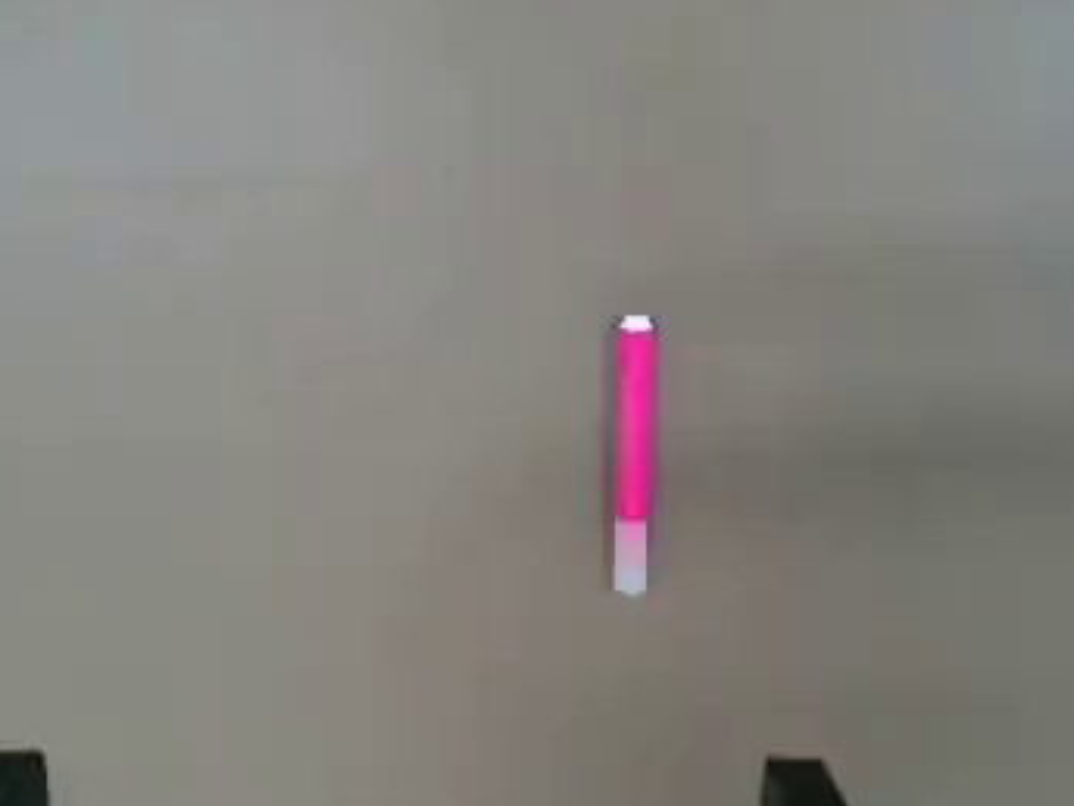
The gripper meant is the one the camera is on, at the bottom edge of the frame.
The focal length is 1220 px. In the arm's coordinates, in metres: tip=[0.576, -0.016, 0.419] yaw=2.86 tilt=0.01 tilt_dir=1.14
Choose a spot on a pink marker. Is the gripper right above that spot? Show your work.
Pink marker: at (635, 332)
Where the gripper would land: (476, 367)
Offset right in the image ≈ 0.074 m
Offset up in the image ≈ 0.017 m
Image right, in the arm's axes = (cos(yaw), sin(yaw)) = (cos(2.86), sin(2.86)) = (-0.961, 0.278)
Image up, in the arm's axes = (-sin(yaw), cos(yaw)) = (-0.278, -0.961)
Move = offset right × image right + offset up × image up = 0.074 × (-0.961, 0.278) + 0.017 × (-0.278, -0.961) = (-0.076, 0.004) m
New position = tip + move = (0.576, -0.016) + (-0.076, 0.004) = (0.500, -0.012) m
Distance to move = √((-0.076)² + 0.004²) = 0.076 m
Lined up (within 0.02 m)? 0.076 ≥ 0.02, so no
